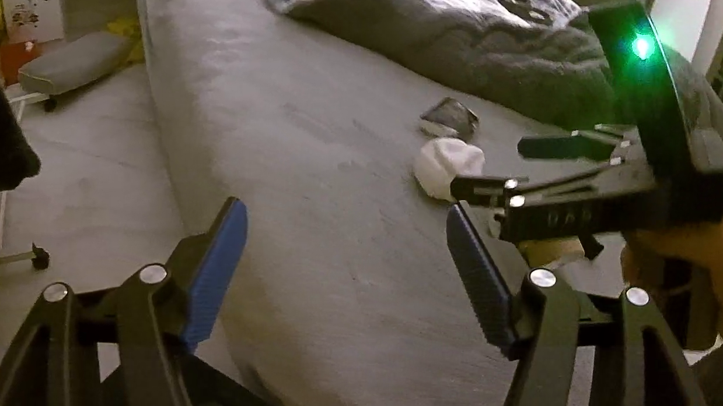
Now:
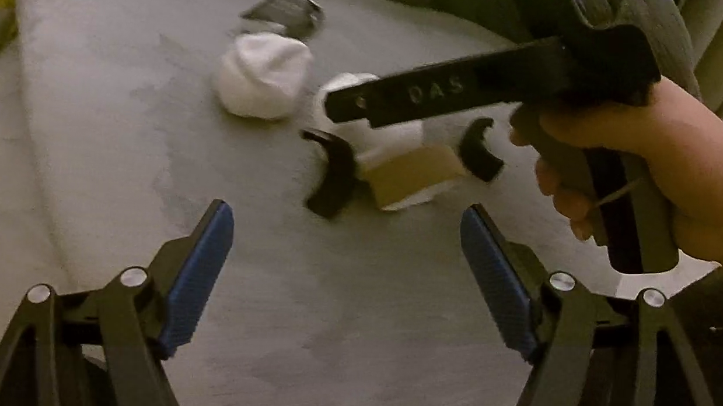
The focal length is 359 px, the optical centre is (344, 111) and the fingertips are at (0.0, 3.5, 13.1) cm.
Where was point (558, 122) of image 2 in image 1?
[650, 233]
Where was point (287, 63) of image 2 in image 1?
[473, 164]
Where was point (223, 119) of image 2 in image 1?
[423, 199]
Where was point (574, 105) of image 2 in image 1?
[667, 225]
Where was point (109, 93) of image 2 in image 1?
[317, 162]
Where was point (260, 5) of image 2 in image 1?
[433, 109]
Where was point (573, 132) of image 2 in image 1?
[660, 242]
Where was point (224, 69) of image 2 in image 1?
[428, 163]
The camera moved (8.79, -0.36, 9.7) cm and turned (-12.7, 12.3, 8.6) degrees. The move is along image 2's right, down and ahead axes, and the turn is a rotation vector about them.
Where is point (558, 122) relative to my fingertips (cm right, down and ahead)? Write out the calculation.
Same point in image 1: (650, 233)
Lens distortion: too large to triangulate
Depth by eye ~ 12.5 cm
Right of the camera ~ 8.5 cm
Down from the camera ~ 0.4 cm
From the fingertips = (right, down, depth) - fingertips = (8.5, 0.4, 12.5) - (0.0, 3.5, 13.1) = (8.5, -3.1, -0.6) cm
Between the fingers? no
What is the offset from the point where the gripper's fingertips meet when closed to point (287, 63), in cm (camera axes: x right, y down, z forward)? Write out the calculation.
Same point in image 1: (473, 164)
Lens distortion: too large to triangulate
Depth by eye ~ 23.6 cm
Right of the camera = (x - centre x) * depth / focal length = (287 - 344) * 23.6 / 359 = -3.7 cm
Down from the camera = (y - centre y) * depth / focal length = (63 - 111) * 23.6 / 359 = -3.2 cm
From the fingertips = (right, down, depth) - fingertips = (-3.7, -3.2, 23.6) - (0.0, 3.5, 13.1) = (-3.7, -6.7, 10.5) cm
Between the fingers? no
